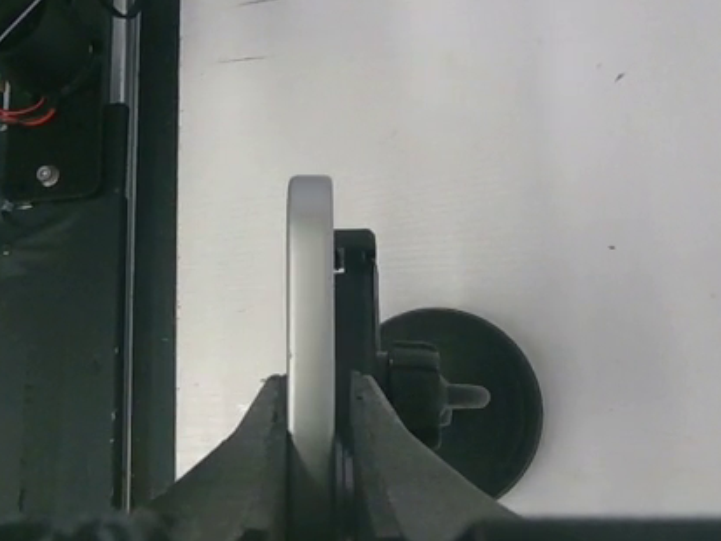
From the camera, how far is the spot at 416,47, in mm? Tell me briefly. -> Seen from the camera, the spot at 416,47 lies at a depth of 432 millimetres.
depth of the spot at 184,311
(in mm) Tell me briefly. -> The spot at 184,311 has a depth from the camera of 413 millimetres.
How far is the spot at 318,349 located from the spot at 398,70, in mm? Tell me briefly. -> The estimated distance from the spot at 398,70 to the spot at 318,349 is 344 millimetres.
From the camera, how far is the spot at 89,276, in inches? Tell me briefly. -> The spot at 89,276 has a depth from the camera of 16.7 inches.
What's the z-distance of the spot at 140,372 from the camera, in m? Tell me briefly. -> From the lens, the spot at 140,372 is about 0.410 metres away.
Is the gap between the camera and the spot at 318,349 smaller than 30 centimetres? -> Yes
